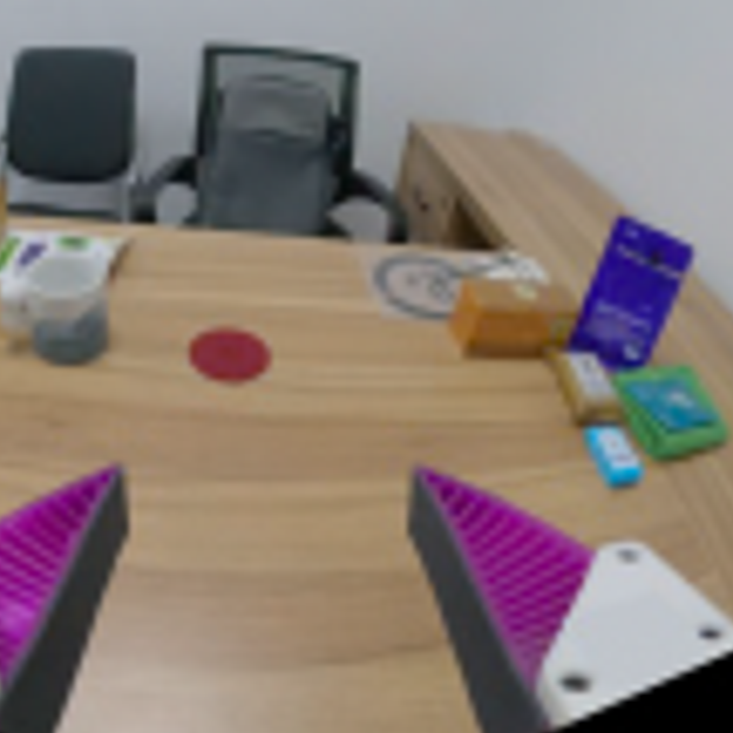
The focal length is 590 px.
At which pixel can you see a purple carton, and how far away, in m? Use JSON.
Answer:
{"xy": [634, 295], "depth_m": 0.740}

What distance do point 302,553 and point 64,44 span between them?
70.19 inches

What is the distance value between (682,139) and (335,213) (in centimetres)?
128.8

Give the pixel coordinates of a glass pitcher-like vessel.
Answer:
(50,302)

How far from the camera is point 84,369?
0.580 m

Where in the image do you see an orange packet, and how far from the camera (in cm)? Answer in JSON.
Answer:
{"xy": [519, 308], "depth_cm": 72.0}

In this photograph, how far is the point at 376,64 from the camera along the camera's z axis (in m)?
1.784

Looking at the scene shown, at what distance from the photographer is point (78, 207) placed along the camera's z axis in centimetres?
181.4

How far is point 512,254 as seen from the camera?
0.997 m

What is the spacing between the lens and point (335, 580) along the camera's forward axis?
0.468 m

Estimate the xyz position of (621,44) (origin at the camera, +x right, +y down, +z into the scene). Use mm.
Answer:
(718, -806, 1305)

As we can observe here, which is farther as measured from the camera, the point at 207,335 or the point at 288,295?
the point at 288,295

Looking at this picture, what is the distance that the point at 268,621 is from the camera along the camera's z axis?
0.424m

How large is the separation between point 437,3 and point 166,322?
159.2 centimetres

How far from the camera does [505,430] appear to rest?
650 millimetres

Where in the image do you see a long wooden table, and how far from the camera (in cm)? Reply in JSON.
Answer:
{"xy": [227, 451], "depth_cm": 54.6}

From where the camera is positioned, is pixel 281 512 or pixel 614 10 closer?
pixel 281 512

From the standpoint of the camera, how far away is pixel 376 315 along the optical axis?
774 millimetres

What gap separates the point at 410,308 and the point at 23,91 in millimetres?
1347

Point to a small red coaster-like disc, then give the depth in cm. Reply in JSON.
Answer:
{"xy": [234, 363], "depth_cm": 64.5}

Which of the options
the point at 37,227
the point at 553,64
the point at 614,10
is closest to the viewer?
the point at 37,227

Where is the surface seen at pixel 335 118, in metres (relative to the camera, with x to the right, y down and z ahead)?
(-0.068, -0.634, 1.435)
